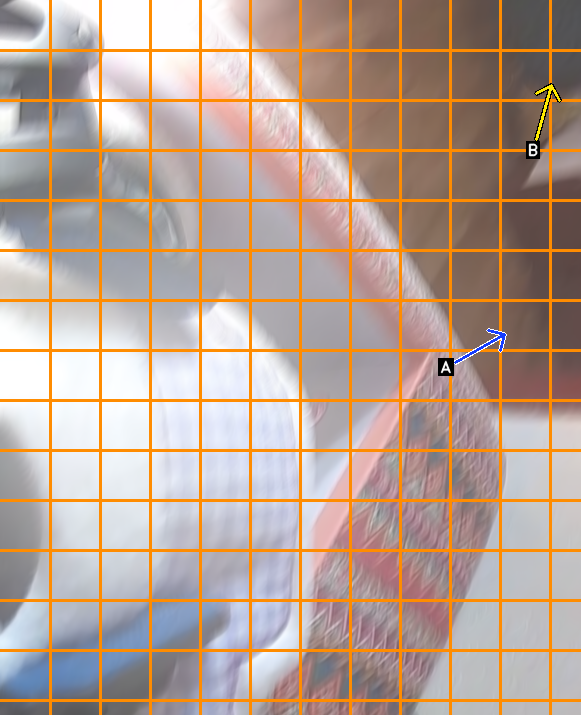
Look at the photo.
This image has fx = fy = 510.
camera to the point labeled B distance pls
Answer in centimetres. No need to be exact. 158
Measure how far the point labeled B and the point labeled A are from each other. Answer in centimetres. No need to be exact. 109
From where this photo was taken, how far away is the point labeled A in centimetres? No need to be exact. 141
